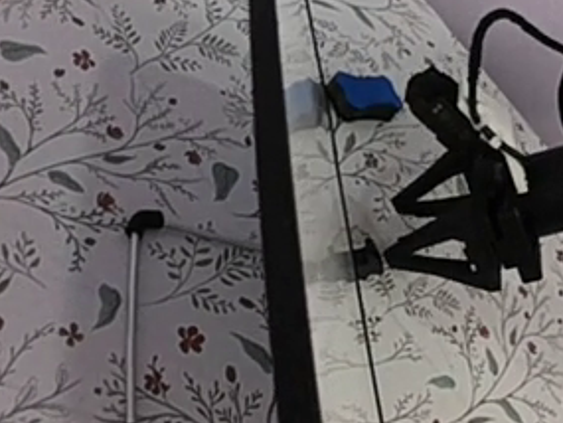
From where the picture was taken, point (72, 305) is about 13.4 inches away.
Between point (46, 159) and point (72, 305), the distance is 3.6 inches.
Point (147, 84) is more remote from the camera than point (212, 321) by 2.9 inches.
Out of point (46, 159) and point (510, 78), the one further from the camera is point (510, 78).
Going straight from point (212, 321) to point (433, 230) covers 6.2 inches.
